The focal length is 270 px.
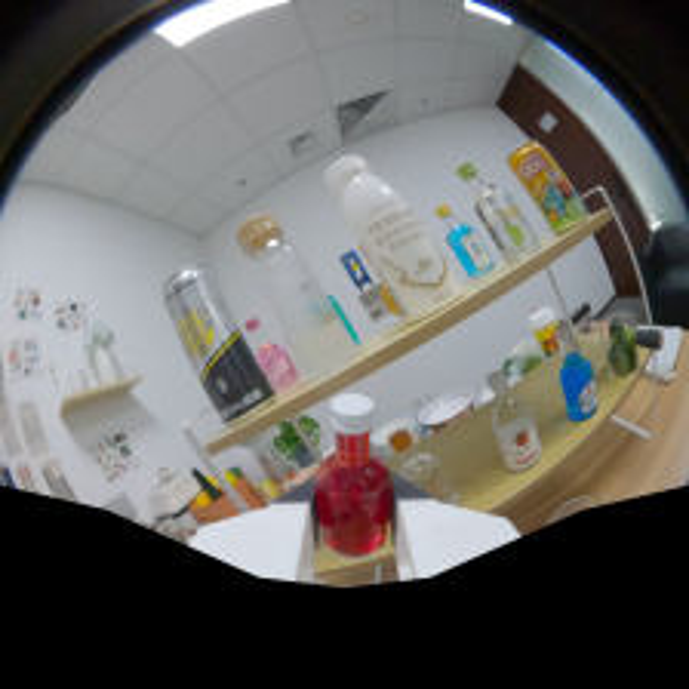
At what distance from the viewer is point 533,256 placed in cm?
15.3

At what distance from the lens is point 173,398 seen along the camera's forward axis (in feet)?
3.468

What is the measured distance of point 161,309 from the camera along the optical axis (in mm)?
1247

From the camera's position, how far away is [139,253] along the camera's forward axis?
3.969 feet

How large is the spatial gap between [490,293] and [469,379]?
2.004 m

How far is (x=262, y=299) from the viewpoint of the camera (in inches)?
81.53

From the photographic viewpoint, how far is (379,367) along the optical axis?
0.566 feet

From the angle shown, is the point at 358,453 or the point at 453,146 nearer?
the point at 358,453

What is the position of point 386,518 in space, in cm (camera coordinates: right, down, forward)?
(1.7, 7.3, 9.6)

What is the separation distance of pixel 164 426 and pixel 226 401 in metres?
1.029

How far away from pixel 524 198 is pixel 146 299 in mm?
2986

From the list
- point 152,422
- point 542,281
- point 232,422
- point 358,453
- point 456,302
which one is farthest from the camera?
point 542,281

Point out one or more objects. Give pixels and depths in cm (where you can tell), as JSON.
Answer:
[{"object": "red label", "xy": [518, 441], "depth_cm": 18.1}, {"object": "tall clear jar", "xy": [293, 293]}, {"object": "two-level wooden shelf", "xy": [462, 306], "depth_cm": 16.1}, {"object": "small wall shelf", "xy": [93, 395]}, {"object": "blue bottle", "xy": [576, 386]}, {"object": "large white jar", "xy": [386, 232], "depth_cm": 17.7}]

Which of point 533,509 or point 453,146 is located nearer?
point 533,509

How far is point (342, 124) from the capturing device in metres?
1.589

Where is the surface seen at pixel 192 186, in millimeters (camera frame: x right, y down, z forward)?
(-1098, -1158, 1437)

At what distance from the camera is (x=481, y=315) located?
1888mm

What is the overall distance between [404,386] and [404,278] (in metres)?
1.895
